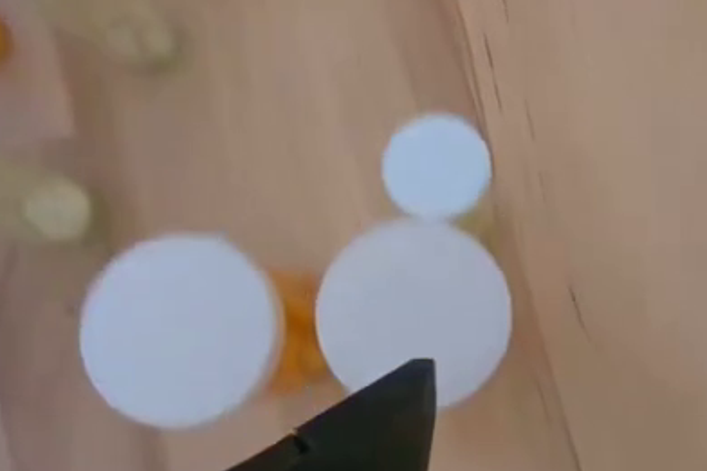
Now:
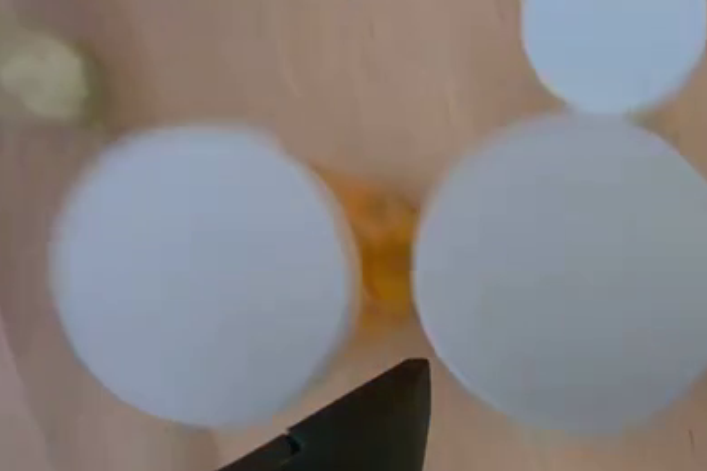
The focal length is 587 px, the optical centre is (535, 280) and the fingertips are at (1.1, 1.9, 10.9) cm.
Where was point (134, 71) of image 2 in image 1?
[128, 204]
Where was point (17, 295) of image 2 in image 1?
[15, 378]
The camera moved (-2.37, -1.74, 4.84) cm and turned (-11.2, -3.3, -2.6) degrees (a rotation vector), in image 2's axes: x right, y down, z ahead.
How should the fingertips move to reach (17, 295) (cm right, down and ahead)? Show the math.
In image 1: (15, 378)
Lens distortion: small
Without the rotation = (15, 378) rotated by (11.2, 3.3, 2.6) degrees = (76, 239)
Shift in x = 76 - 17 = 59 px
Pixels from centre = 76 - 535 = -459 px
Depth = (focal length * move right - pixels from centre * move ahead) / shift = (587 * (-2.37) - (-459) * 4.84) / 59 = (-1391.19 - (-2221.56)) / 59 = 830.37 / 59 = 14.1 cm
Right of the camera: about -12.6 cm
Down from the camera: about 0.4 cm
From the fingertips = (right, down, depth) - fingertips = (-12.6, 0.4, 14.1) - (1.1, 1.9, 10.9) = (-13.7, -1.5, 3.2) cm
Would the fingertips close on that exact spot? no
